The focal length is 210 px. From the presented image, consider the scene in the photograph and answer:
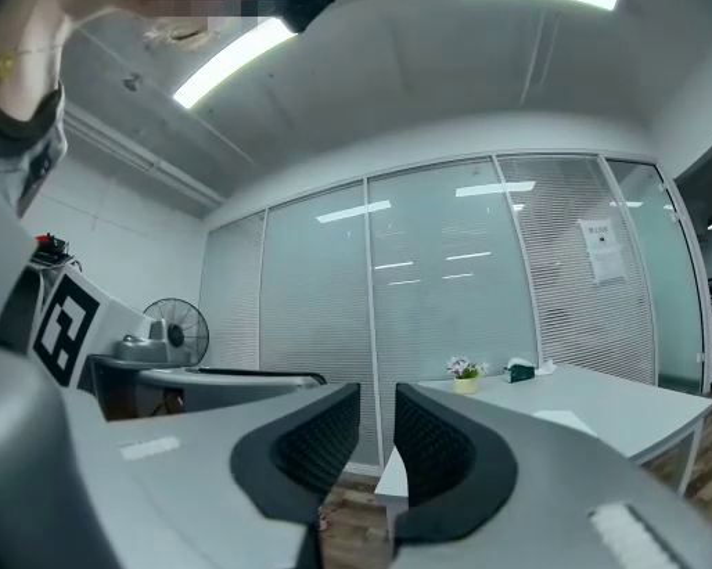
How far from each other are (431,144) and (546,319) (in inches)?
63.89

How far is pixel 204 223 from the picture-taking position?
2.488 meters

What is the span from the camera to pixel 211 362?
6.532 feet

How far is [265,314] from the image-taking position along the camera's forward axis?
1.791 metres

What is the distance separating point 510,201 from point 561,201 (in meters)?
0.427

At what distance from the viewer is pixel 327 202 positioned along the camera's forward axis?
1.773 meters

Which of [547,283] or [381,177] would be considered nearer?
[547,283]

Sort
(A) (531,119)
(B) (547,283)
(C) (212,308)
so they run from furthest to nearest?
(C) (212,308) → (A) (531,119) → (B) (547,283)

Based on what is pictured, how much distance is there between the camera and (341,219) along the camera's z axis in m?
1.681

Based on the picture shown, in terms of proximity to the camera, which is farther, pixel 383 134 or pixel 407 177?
pixel 383 134

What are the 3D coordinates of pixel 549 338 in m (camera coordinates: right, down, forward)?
(1.199, 0.351, 0.974)

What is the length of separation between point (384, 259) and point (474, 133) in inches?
54.47

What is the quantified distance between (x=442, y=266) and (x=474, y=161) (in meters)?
0.937

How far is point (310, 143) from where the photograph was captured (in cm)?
203.3

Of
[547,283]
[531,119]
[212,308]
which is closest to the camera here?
[547,283]

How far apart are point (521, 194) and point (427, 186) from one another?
2.371ft

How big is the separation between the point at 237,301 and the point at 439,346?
1867mm

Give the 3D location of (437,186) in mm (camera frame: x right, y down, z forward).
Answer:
(611, -760, 1438)

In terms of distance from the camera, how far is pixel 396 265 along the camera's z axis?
56.85 inches

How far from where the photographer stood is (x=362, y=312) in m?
1.469

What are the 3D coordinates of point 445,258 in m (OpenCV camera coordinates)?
(0.602, -0.179, 1.325)

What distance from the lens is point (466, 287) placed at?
124.3 centimetres
